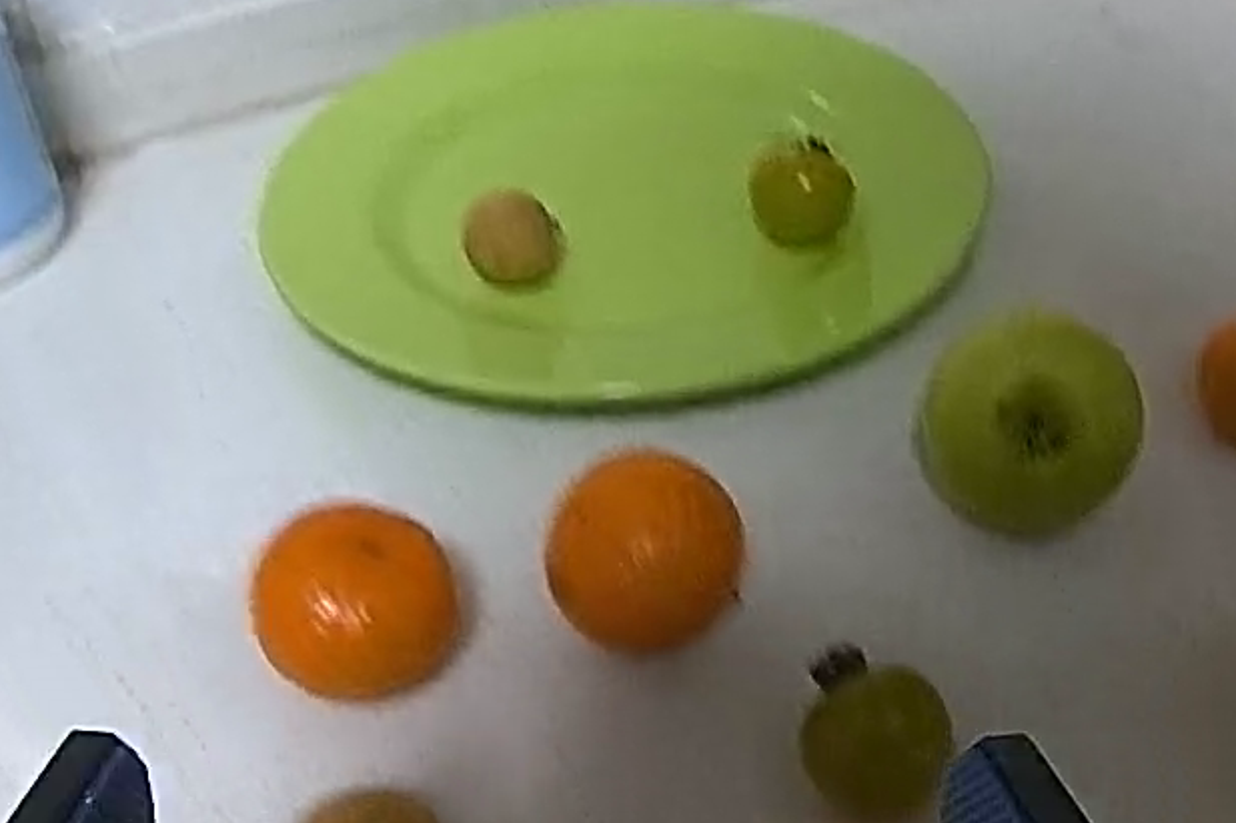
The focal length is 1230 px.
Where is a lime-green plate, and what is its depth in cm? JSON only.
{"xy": [634, 117], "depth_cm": 41.1}
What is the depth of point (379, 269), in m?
0.347
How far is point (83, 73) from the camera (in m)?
0.431
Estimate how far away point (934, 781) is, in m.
0.212
